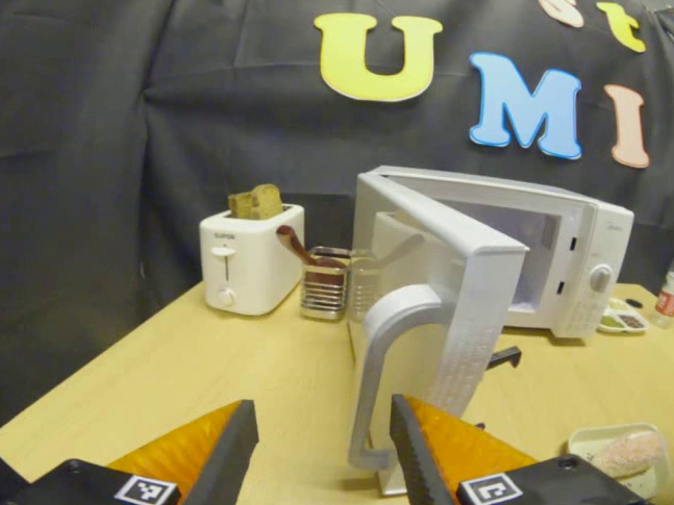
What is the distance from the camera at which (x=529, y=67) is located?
2.336ft

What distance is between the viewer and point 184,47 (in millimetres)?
716

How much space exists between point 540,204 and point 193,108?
86.6 cm

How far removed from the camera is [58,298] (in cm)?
52.9

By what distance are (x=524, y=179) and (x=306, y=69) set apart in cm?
70.3

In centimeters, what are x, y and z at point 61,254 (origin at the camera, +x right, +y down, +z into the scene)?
(-59.5, 0.3, 54.0)

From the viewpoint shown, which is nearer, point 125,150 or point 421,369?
point 421,369

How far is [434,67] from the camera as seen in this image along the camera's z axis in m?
0.75

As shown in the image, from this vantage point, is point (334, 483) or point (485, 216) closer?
point (334, 483)

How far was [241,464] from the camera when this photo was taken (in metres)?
0.10

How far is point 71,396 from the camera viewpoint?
0.27 m

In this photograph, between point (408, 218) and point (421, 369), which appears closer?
point (421, 369)

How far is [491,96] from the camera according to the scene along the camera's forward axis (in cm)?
76.3

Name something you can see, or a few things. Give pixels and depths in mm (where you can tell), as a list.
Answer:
- desk [269,360]: 428 mm
- bottle [673,275]
- small tray [664,478]
- toaster [249,259]: 502 mm
- wire rack [326,285]
- food [628,451]

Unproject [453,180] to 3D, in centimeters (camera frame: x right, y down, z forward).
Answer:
(16.8, -11.7, 44.8)

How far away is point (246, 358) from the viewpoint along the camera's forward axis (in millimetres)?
426

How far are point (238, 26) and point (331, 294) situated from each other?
0.89 metres

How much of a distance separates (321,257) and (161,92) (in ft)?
2.41
